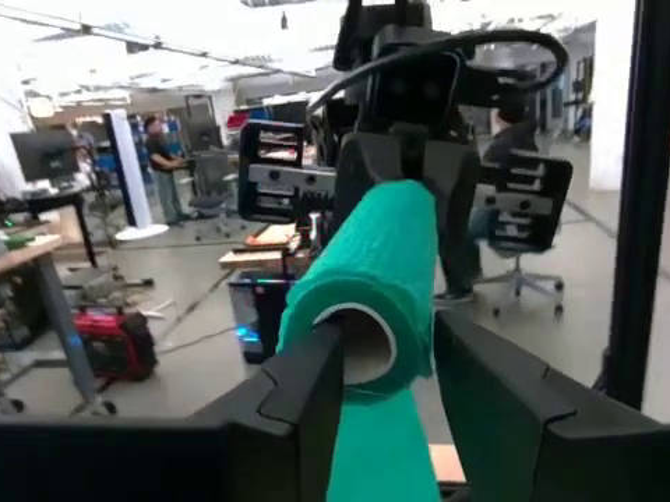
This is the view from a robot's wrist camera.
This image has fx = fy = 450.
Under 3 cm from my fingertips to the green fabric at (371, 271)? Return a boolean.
True
